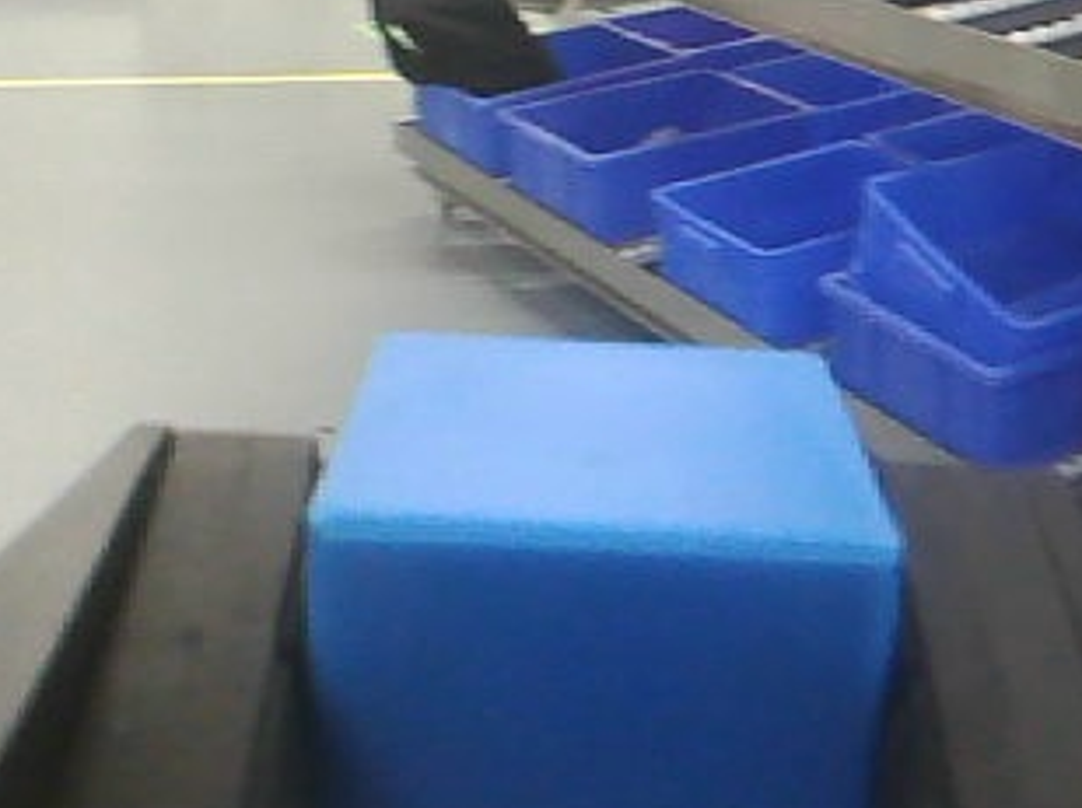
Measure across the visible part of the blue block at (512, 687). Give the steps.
Physical size ≈ 3.2 cm
Endpoints: (312, 680), (882, 702)
Size in the image = sqrt((882 - 312)^2 + (702 - 680)^2) = 570 px
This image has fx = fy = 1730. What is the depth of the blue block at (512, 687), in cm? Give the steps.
Distance = focal length * physical size / size in the image = 1730 * 3.2 / 570 = 9.7 cm
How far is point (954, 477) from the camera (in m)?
0.109
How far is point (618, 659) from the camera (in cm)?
9.7
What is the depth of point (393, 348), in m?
0.115
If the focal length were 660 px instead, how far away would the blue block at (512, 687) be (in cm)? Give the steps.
Distance = focal length * physical size / size in the image = 660 * 3.2 / 570 = 3.7 cm
